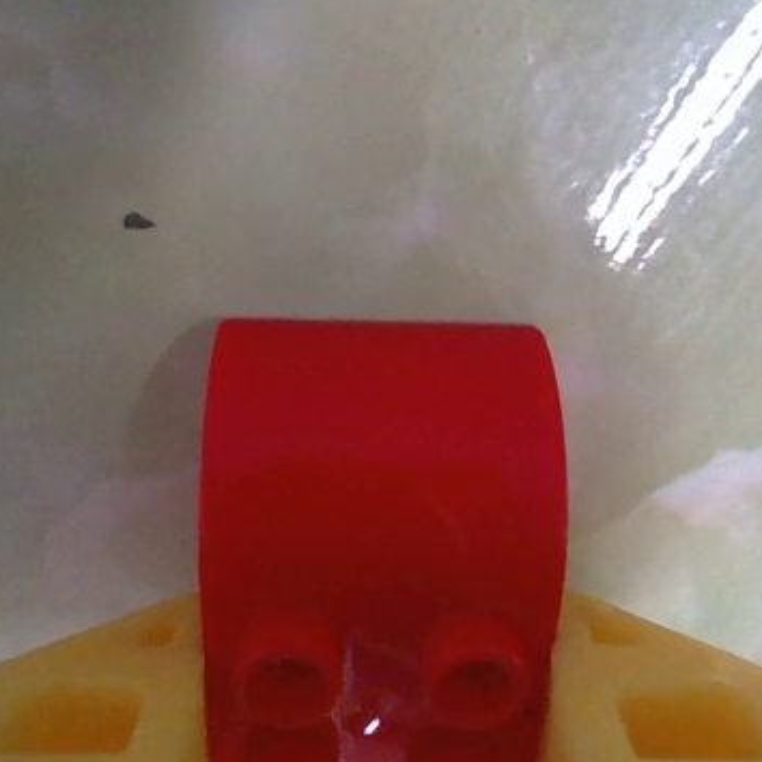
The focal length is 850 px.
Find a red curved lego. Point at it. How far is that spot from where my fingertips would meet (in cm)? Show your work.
Where the fingertips would meet: at (373, 586), depth: about 9.5 cm
Red curved lego: at (386, 506), depth: about 7.1 cm
Forward = object depth - fingertip depth = 7.1 - 9.5 = -2.4 cm
Right of the fingertips: about 0.1 cm
Down from the fingertips: about -1.4 cm
Total distance = sqrt(forward^2 + right^2 + down^2) = sqrt((-2.4)^2 + 0.1^2 + (-1.4)^2) = 2.8 cm
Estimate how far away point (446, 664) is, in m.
0.070
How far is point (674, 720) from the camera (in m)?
0.069
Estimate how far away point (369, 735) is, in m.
0.076
